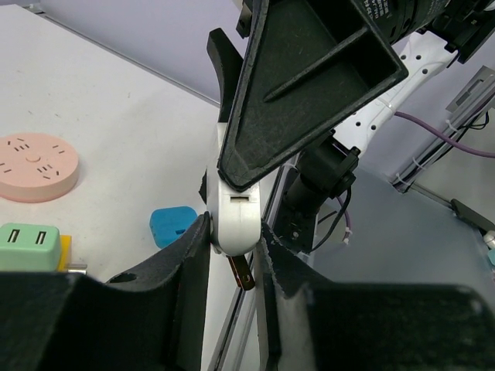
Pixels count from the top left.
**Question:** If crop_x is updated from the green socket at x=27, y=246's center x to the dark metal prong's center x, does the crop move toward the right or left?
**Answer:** right

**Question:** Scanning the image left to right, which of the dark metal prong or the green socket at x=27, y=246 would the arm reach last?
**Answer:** the dark metal prong

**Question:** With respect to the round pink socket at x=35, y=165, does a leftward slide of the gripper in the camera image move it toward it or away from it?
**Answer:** toward it

